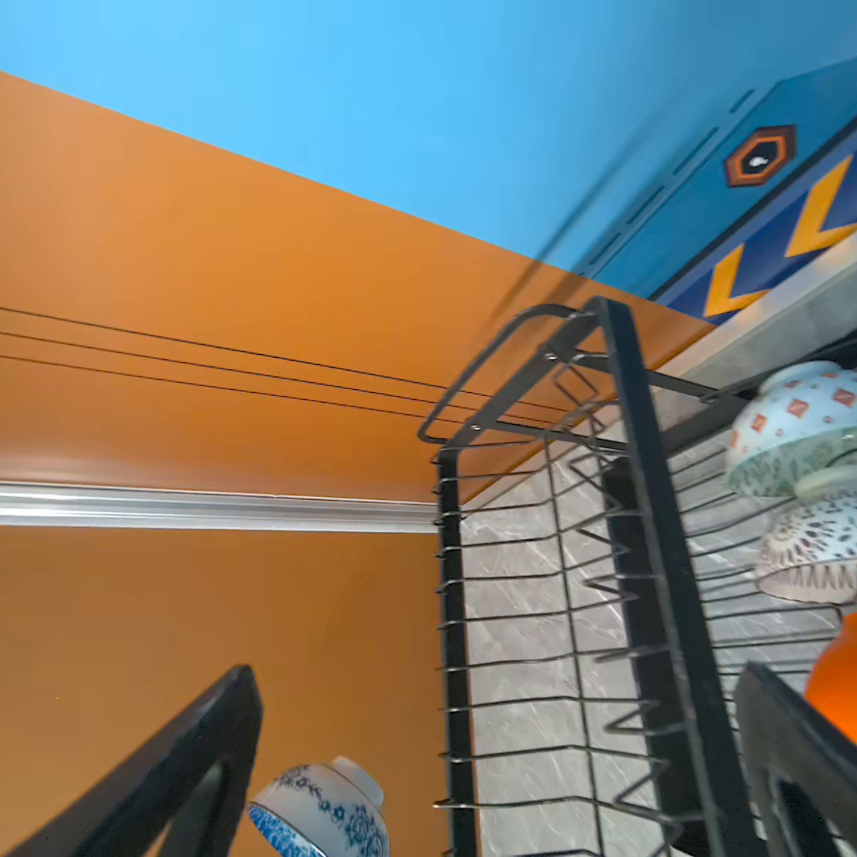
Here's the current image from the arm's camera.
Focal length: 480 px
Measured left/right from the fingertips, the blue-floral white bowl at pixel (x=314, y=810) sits 0.12 metres left.
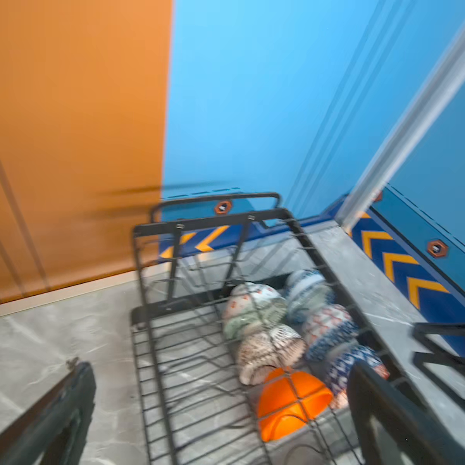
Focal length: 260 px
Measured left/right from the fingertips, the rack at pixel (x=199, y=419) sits 0.03 metres left.
